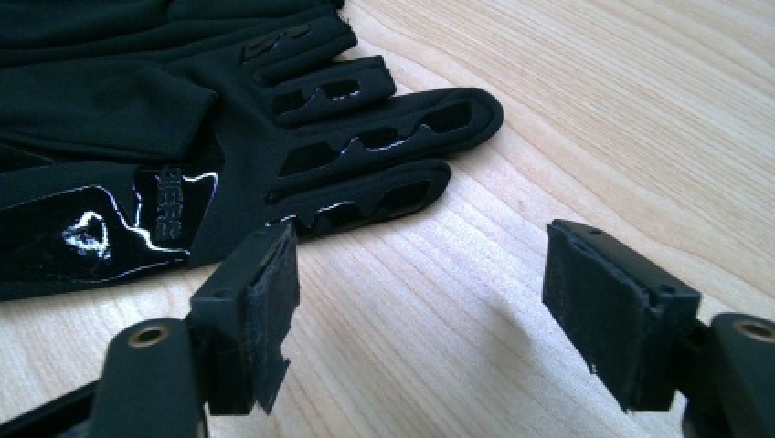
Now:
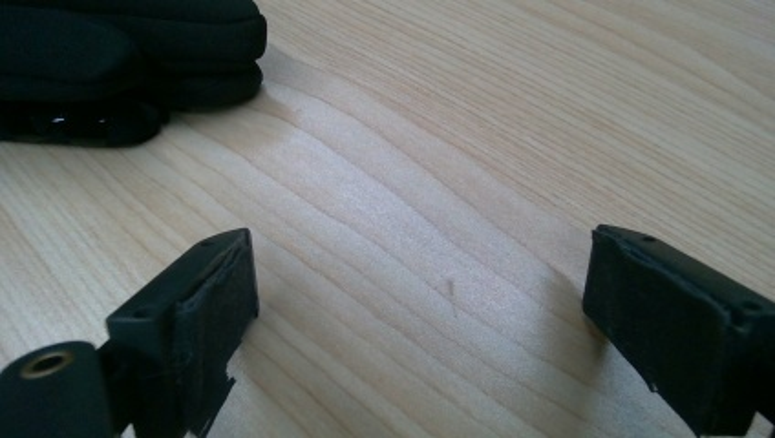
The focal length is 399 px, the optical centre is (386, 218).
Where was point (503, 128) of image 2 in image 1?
[566, 94]
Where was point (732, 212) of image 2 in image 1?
[753, 171]
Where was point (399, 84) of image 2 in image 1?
[481, 55]
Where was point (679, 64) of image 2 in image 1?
[721, 53]
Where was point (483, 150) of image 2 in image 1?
[549, 110]
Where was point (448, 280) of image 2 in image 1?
[519, 200]
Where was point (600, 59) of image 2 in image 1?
[651, 45]
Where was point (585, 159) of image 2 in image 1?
[633, 123]
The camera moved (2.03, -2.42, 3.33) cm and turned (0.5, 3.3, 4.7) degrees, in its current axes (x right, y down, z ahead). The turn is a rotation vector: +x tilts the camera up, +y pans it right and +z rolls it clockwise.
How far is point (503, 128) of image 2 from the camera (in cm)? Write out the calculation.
In image 1: (566, 94)
Lens distortion: small
Without the rotation = (566, 94) rotated by (-0.5, -3.3, -4.7) degrees = (528, 88)
Shift in y = 88 - 128 = -40 px
Pixels from centre = 88 - 218 = -130 px
Depth = (focal length * move down - pixels from centre * move ahead) / shift = (399 * (-2.42) - (-130) * 3.33) / (-40) = (-965.58 - (-432.9)) / (-40) = -532.68 / (-40) = 13.3 cm
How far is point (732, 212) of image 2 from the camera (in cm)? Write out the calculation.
In image 1: (753, 171)
Lens distortion: small
Without the rotation = (753, 171) rotated by (-0.5, -3.3, -4.7) degrees = (708, 149)
Shift in y = 149 - 212 = -63 px
Pixels from centre = 149 - 218 = -69 px
Depth = (focal length * move down - pixels from centre * move ahead) / shift = (399 * (-2.42) - (-69) * 3.33) / (-63) = (-965.58 - (-229.77)) / (-63) = -735.81 / (-63) = 11.7 cm
